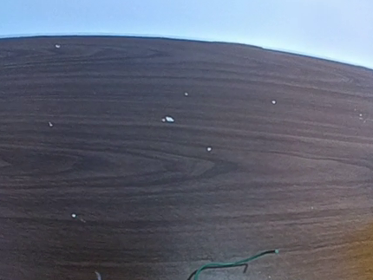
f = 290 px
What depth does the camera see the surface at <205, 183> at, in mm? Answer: 264 mm
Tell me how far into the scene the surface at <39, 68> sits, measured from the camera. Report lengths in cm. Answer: 34.3 cm
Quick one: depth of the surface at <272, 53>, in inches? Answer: 17.4 in
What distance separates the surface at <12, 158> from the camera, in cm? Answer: 25.0 cm
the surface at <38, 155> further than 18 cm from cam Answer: yep
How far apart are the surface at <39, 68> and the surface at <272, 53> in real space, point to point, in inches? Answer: 13.7 in
